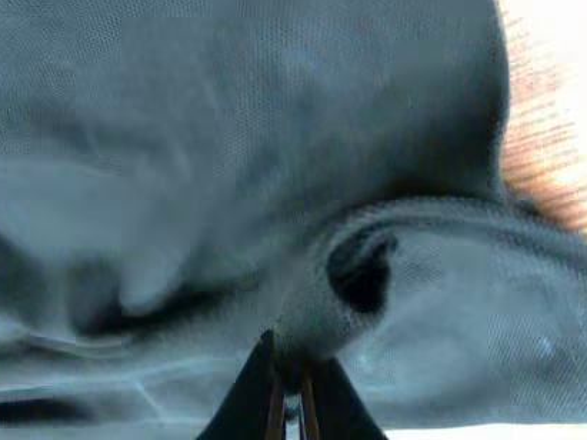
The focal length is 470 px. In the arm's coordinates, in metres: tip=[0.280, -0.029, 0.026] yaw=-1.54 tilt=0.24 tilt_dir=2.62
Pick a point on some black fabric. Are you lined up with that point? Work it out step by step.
Black fabric: pixel (419, 283)
Going straight down, the gripper lands at: (314, 251)
Error right in the image ≈ 0.028 m
Error up in the image ≈ -0.007 m
Image right, in the arm's axes = (cos(yaw), sin(yaw)) = (cos(-1.54), sin(-1.54)) = (0.031, -1.000)
Image up, in the arm's axes = (-sin(yaw), cos(yaw)) = (1.000, 0.031)
Move = error right × image right + error up × image up = 0.028 × (0.031, -1.000) + (-0.007) × (1.000, 0.031) = (-0.006, -0.028) m
Target = tip + move = (0.280, -0.029) + (-0.006, -0.028) = (0.274, -0.057) m
Length of the move = √((-0.006)² + (-0.028)²) = 0.029 m
Lined up (within 0.02 m)? 0.029 ≥ 0.02, so no
